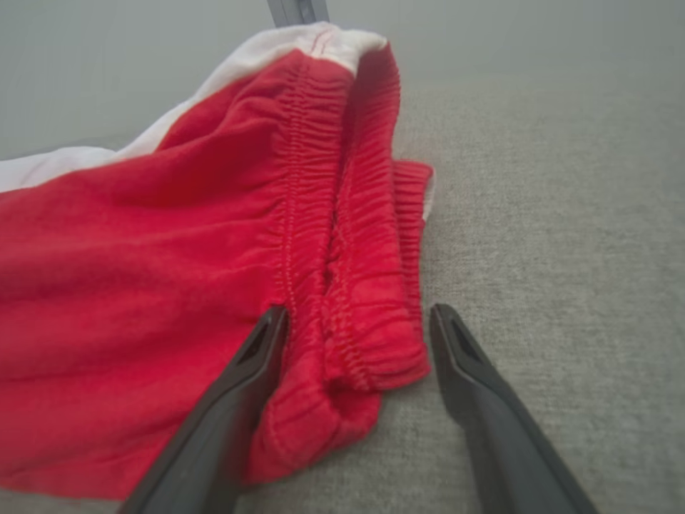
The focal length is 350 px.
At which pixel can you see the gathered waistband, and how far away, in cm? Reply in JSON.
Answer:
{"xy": [340, 214], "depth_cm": 11.1}

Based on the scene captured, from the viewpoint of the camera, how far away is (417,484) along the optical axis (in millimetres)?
72

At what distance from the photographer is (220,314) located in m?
0.11

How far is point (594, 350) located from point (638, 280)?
27 millimetres

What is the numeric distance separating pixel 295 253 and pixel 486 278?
0.06m

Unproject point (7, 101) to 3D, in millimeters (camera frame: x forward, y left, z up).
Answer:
(683, 640, 297)

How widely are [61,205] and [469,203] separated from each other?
13.9cm

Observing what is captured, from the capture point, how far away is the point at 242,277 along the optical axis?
0.351ft

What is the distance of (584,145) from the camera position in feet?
0.46

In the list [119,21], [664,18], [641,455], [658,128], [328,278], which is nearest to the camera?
[641,455]

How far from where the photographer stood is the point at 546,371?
8.1 cm

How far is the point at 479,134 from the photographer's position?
0.16m

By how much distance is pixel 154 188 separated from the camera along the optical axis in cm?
11.6

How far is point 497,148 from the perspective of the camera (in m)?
0.15

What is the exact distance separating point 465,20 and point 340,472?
1.749ft

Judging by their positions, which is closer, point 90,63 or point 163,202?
point 163,202

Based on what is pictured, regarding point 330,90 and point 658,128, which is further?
point 658,128

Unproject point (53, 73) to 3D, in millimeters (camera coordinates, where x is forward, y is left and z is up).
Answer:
(619, 496, 314)
